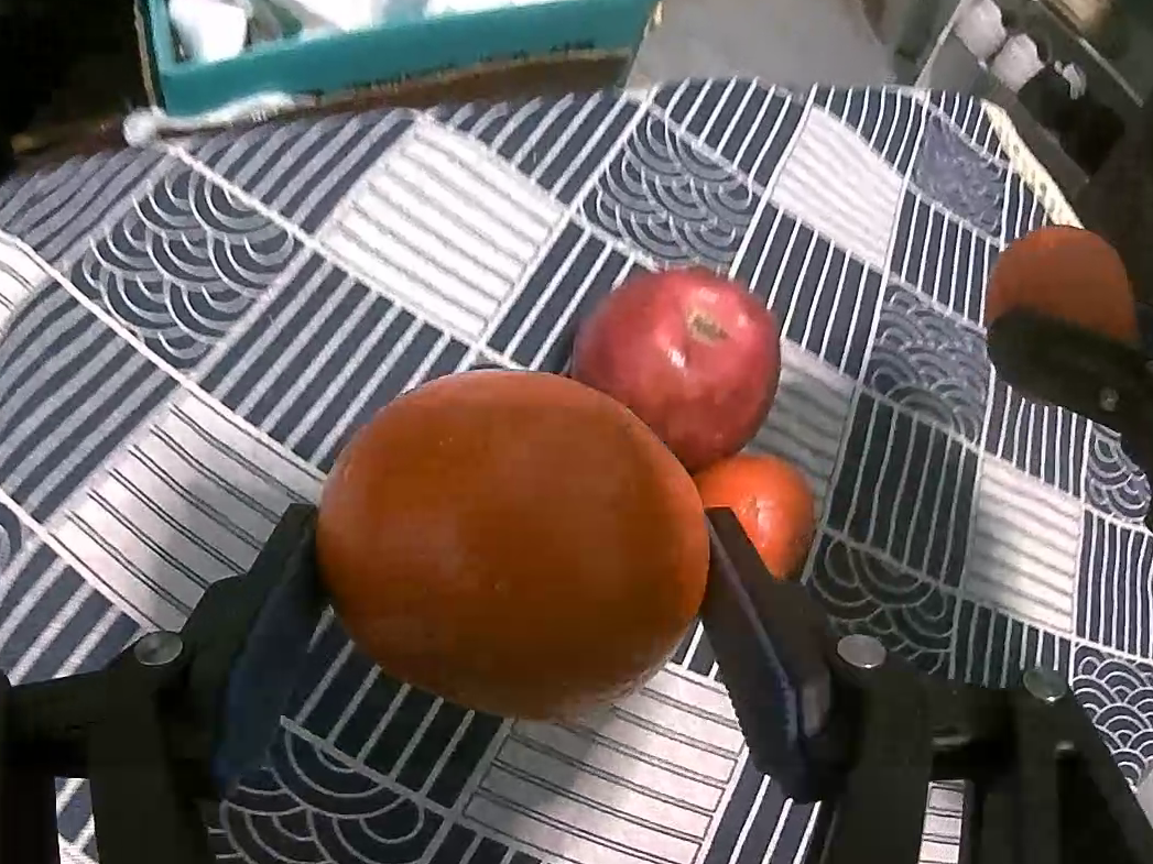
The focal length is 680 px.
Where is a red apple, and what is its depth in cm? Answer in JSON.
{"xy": [680, 354], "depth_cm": 19.5}
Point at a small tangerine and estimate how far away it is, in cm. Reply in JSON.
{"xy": [769, 515], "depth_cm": 18.7}
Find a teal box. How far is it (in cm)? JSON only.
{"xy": [399, 53], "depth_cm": 38.7}
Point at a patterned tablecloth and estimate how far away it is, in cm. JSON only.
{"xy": [247, 321], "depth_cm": 23.2}
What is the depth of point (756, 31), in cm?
113.3
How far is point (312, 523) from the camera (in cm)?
10.4
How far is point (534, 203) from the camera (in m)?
0.276
